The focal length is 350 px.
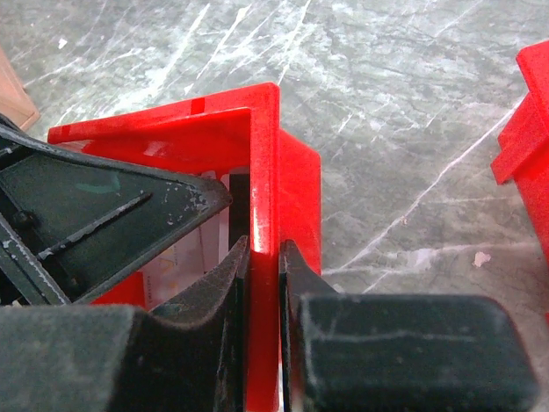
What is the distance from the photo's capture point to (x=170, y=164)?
205 millimetres

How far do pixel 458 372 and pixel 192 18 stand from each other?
1.188ft

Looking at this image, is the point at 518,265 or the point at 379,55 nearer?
the point at 518,265

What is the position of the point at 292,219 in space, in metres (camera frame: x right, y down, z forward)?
(0.008, 0.006, 0.166)

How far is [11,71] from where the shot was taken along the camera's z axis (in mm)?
374

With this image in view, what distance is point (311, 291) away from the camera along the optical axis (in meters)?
0.09

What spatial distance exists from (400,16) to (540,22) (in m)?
0.09

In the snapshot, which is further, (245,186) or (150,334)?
(245,186)

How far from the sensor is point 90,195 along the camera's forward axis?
144 mm

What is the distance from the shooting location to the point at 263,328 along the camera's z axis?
0.400 feet

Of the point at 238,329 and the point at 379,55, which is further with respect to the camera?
the point at 379,55

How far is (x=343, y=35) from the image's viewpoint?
0.887ft

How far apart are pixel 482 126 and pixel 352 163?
8.7 cm

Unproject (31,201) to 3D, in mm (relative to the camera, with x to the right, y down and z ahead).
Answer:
(-96, -2, 138)

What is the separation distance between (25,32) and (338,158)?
1.299ft

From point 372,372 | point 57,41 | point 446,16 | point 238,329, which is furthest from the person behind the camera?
point 57,41

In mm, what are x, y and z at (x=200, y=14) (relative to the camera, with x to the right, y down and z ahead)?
(-69, -180, 322)

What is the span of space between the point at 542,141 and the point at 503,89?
0.09 metres

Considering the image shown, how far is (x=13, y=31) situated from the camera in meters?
0.40

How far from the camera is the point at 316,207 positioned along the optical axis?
0.20 m

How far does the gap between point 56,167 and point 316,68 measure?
20.0 cm

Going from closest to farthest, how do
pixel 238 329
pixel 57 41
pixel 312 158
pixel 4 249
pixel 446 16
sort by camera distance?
pixel 238 329 < pixel 4 249 < pixel 312 158 < pixel 446 16 < pixel 57 41

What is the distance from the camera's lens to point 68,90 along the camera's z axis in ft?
1.14
